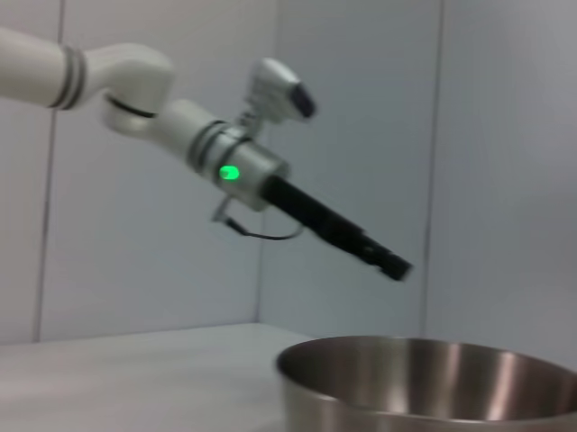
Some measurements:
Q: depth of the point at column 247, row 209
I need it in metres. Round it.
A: Approximately 1.06 m.
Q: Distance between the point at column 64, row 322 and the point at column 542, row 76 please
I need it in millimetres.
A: approx 761 mm
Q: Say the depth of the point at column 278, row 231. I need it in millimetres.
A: Close to 1052 mm.
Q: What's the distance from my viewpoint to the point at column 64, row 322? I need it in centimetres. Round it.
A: That's 85 cm.
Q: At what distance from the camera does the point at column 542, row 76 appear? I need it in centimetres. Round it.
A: Roughly 67 cm from the viewpoint.
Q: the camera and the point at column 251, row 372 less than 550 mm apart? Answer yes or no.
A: No.
